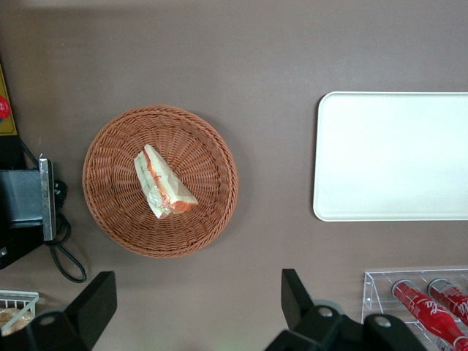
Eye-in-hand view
What does the round reddish-brown basket measure across? Answer in centimeters. Tell me briefly.
The width of the round reddish-brown basket is 29.2 cm.
Give the depth of the round reddish-brown basket relative to the camera. Answer in centimeters. Tell me briefly.
The round reddish-brown basket appears at a camera distance of 56.4 cm.
